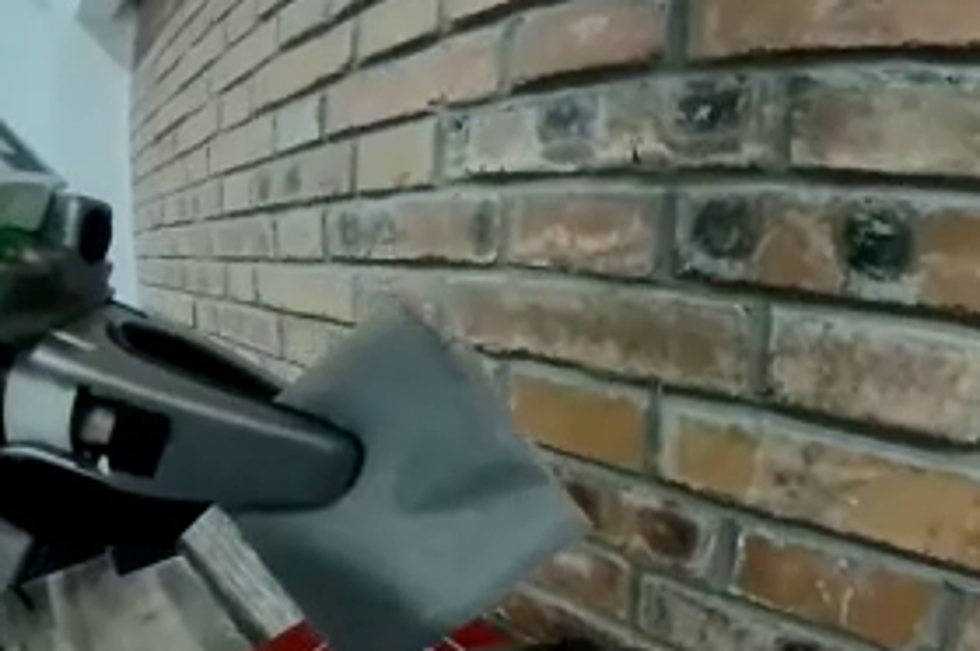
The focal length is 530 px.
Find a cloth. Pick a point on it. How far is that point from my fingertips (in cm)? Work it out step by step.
Where the fingertips would meet: at (532, 641), depth: about 10.7 cm
Cloth: at (418, 474), depth: about 17.2 cm
Ahead = object depth - fingertip depth = 17.2 - 10.7 = 6.5 cm
Right of the fingertips: about -4.2 cm
Down from the fingertips: about -2.6 cm
Straight-line distance = sqrt(ahead^2 + right^2 + down^2) = sqrt(6.5^2 + (-4.2)^2 + (-2.6)^2) = 8.2 cm
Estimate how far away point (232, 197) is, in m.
0.623
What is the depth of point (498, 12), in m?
0.316
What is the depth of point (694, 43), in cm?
24.7
